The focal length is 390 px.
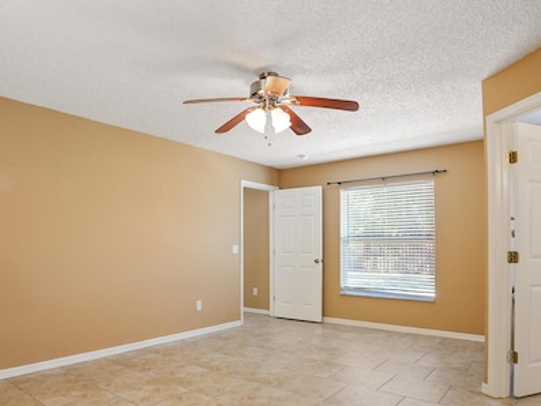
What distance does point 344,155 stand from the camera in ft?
19.0

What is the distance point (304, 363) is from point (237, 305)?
1.98 meters

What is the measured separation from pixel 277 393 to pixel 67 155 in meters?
3.04

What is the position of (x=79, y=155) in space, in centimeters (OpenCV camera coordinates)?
(-200, -48, 395)

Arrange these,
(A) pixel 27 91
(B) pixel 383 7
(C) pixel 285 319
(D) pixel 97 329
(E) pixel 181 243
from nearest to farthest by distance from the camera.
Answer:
(B) pixel 383 7 → (A) pixel 27 91 → (D) pixel 97 329 → (E) pixel 181 243 → (C) pixel 285 319

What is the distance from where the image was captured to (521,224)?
3.07m

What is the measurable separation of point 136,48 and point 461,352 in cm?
438

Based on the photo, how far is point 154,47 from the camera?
8.54 ft

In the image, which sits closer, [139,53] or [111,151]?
[139,53]

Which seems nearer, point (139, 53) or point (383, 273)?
point (139, 53)

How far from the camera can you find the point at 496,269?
120 inches

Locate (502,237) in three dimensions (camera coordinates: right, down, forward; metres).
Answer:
(1.75, 0.28, 3.04)

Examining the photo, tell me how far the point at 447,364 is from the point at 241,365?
80.2 inches

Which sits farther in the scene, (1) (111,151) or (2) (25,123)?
(1) (111,151)

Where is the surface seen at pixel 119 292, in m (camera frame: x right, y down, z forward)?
(-1.69, 1.00, 4.15)

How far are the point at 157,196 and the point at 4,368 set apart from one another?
233cm

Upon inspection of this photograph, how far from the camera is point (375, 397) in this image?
9.82 feet

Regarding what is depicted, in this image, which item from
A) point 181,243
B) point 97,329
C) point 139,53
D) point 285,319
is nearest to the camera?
point 139,53

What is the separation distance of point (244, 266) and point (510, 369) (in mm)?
4480

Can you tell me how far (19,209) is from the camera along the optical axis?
345cm

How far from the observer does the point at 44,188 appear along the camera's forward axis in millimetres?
3642

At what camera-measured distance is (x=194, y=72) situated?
9.78ft

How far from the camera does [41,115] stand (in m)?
3.68
